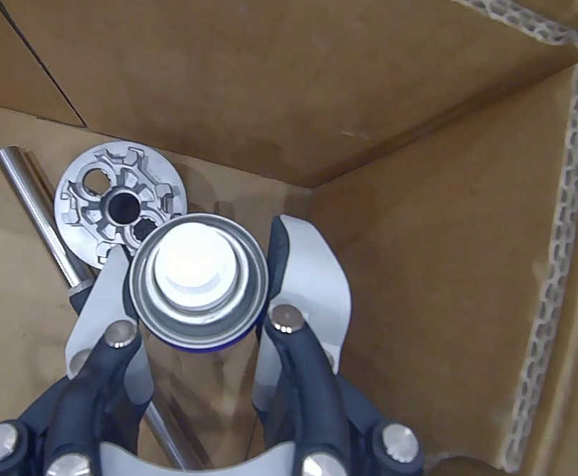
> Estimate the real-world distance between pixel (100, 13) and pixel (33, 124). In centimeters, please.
About 13.1 centimeters.
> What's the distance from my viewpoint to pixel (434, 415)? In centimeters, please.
10.0 centimeters from the camera.
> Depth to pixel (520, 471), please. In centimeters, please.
The camera is 7.7 centimeters from pixel (520, 471).
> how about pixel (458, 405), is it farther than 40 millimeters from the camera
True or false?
True.
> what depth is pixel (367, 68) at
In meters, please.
Its depth is about 0.097 meters.
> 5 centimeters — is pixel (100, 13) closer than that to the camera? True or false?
False.
